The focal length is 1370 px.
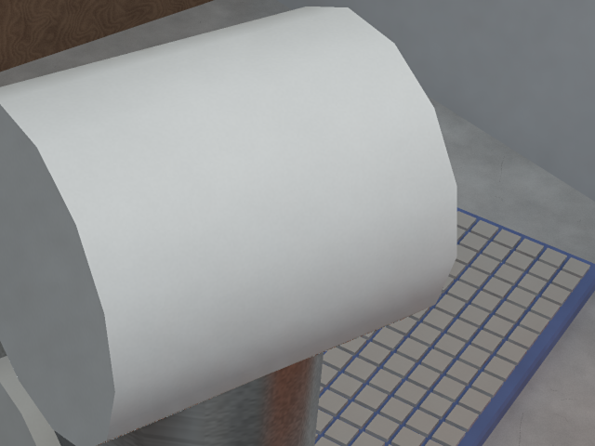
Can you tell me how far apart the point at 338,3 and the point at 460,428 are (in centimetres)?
52.3

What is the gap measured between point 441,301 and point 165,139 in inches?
27.69

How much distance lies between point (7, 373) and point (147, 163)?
0.675ft

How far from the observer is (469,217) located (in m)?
1.053

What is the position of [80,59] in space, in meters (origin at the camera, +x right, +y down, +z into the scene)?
(-0.195, -0.148, 1.232)

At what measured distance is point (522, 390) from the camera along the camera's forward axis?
92.6 centimetres

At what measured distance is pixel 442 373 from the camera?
0.917 m

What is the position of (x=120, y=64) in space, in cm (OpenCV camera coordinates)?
(-4.0, -3.5, 30.6)

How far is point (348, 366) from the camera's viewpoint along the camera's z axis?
2.994 ft

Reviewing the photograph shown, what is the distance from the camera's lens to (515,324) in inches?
37.87

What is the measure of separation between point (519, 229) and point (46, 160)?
83.2 centimetres

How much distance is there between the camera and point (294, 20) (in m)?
0.323

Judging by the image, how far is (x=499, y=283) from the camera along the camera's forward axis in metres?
0.992

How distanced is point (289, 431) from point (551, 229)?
2.506 feet

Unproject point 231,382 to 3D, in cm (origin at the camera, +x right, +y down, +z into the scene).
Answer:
(-1.5, 3.6, 30.5)

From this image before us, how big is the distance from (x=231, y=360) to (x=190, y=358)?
1.3 centimetres

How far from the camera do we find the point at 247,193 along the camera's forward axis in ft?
0.942

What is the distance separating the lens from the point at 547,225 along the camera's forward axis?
3.546 ft
